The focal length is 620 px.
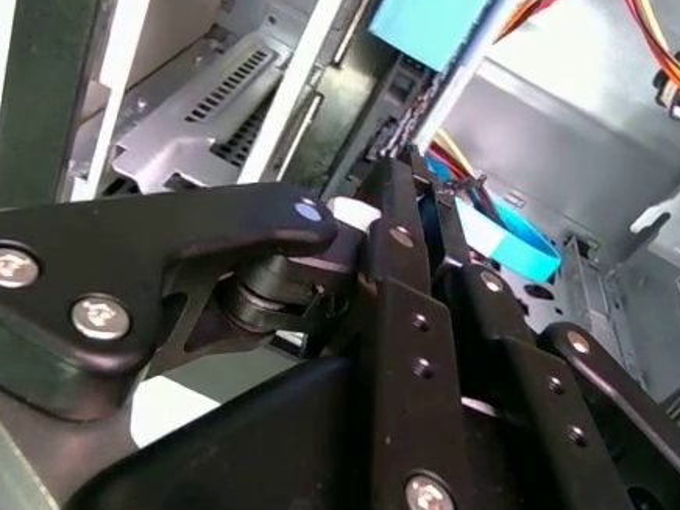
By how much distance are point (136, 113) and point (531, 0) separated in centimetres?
14.4

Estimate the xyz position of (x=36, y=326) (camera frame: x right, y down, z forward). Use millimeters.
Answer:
(-33, 8, 67)

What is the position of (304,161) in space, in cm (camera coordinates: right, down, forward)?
(-1.0, -2.7, 17.6)

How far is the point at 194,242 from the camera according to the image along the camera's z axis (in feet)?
0.301

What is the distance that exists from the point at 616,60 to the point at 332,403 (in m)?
0.271

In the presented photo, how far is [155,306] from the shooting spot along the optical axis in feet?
0.253

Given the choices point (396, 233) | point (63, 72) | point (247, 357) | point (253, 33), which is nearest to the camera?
point (396, 233)

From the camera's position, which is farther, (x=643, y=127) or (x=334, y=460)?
(x=643, y=127)

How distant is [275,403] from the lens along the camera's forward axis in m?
0.077

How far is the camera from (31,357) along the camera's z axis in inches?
2.64

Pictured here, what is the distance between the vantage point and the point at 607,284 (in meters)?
0.325

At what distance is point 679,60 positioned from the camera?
0.730ft

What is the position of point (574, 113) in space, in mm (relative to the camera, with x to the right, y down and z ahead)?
(118, -71, 305)

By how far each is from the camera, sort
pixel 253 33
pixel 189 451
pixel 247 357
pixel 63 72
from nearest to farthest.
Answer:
pixel 189 451 < pixel 63 72 < pixel 247 357 < pixel 253 33

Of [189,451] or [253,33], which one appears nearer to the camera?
[189,451]

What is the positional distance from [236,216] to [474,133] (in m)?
0.242

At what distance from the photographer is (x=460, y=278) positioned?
4.88 inches

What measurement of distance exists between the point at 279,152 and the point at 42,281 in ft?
0.359

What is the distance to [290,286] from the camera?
10.9cm

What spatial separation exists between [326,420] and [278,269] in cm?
3.5

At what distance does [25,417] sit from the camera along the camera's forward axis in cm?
6.9

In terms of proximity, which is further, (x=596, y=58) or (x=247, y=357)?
(x=596, y=58)

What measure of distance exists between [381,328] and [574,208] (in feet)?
0.909
